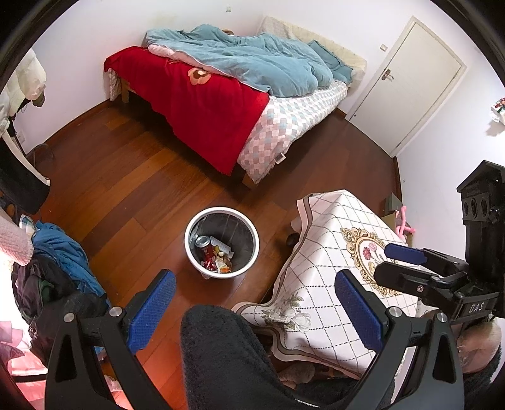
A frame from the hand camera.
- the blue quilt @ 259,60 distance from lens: 0.724 metres
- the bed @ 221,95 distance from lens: 0.741 metres
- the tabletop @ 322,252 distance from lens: 0.513 metres
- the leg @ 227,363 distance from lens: 0.270 metres
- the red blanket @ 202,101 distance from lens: 0.785 metres
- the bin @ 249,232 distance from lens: 0.678 metres
